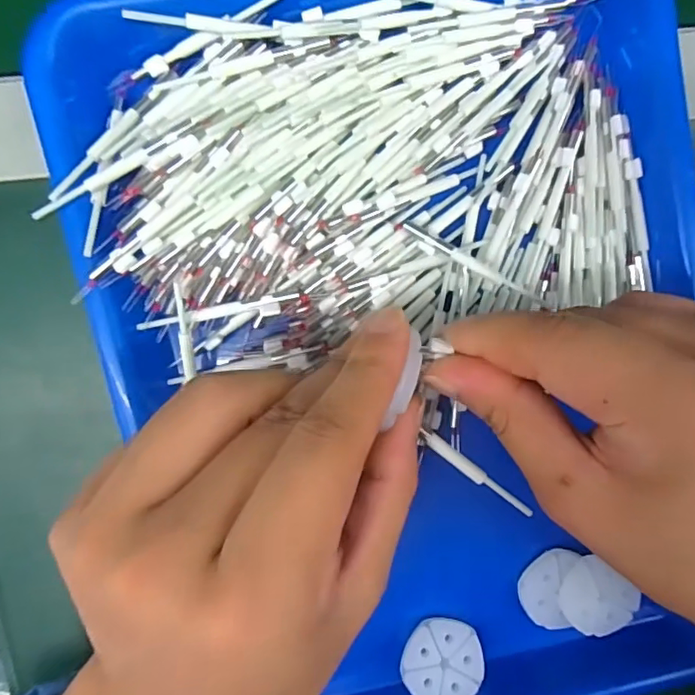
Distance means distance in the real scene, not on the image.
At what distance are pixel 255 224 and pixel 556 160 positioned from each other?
13.0 centimetres

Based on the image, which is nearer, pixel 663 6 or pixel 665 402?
pixel 665 402

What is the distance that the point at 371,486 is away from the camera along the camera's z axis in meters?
0.175

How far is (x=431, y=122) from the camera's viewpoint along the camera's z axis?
236 millimetres

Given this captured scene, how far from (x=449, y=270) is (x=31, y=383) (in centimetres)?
19.3

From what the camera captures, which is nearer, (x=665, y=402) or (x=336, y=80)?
(x=665, y=402)

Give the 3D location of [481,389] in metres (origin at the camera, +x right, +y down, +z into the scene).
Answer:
(0.043, 0.014, 0.173)

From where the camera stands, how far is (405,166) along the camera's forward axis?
235mm

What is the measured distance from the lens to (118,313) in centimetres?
23.1

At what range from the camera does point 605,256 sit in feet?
0.780

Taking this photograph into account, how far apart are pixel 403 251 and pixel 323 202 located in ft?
0.126

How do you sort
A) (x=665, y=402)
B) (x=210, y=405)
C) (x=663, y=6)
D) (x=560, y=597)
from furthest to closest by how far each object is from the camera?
(x=560, y=597) > (x=663, y=6) > (x=210, y=405) > (x=665, y=402)

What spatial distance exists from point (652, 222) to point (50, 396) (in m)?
0.280

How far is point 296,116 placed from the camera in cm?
22.6

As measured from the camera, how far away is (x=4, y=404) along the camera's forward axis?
266 mm

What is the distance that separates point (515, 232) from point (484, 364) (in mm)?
92

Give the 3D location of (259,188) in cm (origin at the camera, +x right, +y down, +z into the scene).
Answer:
(-3.2, -6.2, 22.7)

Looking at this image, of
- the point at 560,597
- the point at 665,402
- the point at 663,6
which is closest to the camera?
the point at 665,402

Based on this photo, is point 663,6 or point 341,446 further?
point 663,6

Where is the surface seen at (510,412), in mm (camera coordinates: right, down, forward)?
(52, 21, 170)

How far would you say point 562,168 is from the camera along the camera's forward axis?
23.5cm

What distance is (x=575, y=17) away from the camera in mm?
234
